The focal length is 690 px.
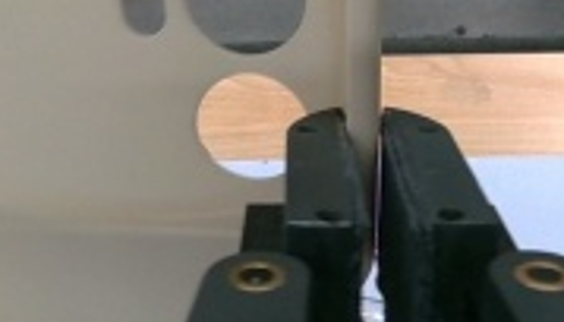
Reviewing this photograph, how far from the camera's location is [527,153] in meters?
0.300

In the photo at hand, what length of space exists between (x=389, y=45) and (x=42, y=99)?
4.335 feet

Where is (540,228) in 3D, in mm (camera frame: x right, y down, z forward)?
(94, 24, 246)

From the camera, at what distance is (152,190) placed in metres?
0.102

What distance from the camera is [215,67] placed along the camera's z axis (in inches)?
3.63

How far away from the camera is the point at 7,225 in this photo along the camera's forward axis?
10.5cm

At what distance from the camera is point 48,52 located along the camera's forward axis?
0.299 feet

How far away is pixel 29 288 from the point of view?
11.3 centimetres

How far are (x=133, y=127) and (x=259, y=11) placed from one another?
1451 millimetres

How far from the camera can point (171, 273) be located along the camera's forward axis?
11.2cm

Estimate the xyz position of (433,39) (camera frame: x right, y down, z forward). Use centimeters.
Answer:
(30.9, -24.9, 137.8)

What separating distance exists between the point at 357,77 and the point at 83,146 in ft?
0.136

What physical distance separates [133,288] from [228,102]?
0.764 feet

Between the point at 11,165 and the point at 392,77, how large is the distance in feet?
0.867

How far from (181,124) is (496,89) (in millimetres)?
264

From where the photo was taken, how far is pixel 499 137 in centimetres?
30.5

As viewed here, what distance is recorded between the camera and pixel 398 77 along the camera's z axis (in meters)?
0.343

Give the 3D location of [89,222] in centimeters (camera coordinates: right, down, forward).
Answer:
(-2.9, 0.9, 10.4)
